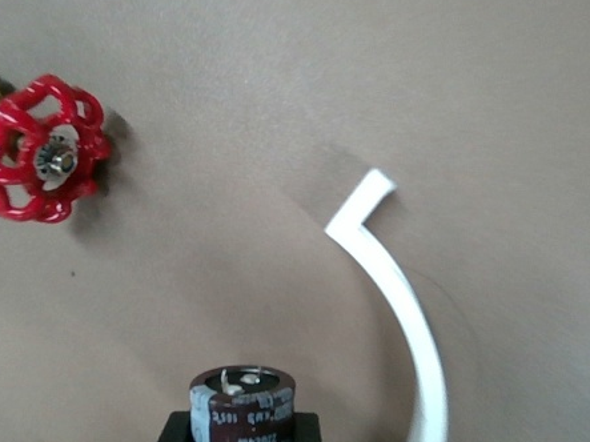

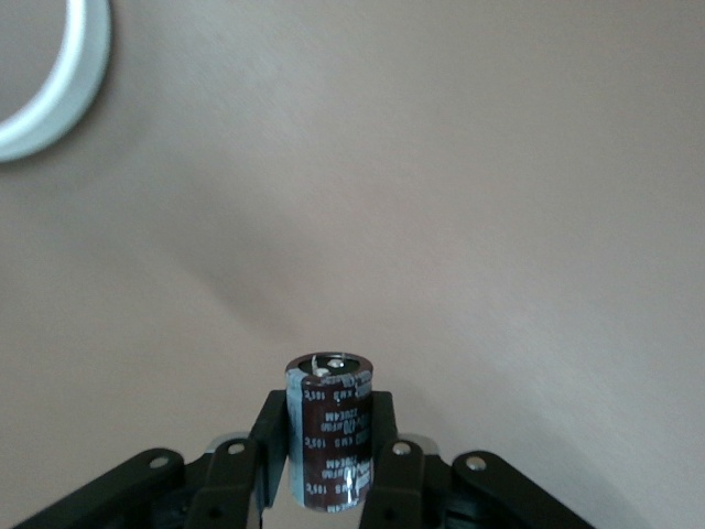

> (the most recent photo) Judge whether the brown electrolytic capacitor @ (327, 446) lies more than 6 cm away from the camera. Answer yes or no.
Yes.
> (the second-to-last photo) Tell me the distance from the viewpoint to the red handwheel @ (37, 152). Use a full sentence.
Along the camera's viewing axis, the red handwheel @ (37, 152) is 16.1 cm out.
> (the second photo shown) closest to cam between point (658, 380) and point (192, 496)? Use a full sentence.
When point (658, 380) and point (192, 496) are compared by distance to the camera, the closer is point (192, 496).
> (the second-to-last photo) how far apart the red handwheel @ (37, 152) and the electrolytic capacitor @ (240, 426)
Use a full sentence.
Measured point to point, the red handwheel @ (37, 152) and the electrolytic capacitor @ (240, 426) are 10.5 cm apart.
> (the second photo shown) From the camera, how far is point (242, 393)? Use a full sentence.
From where the picture was taken, point (242, 393) is about 26.7 cm away.
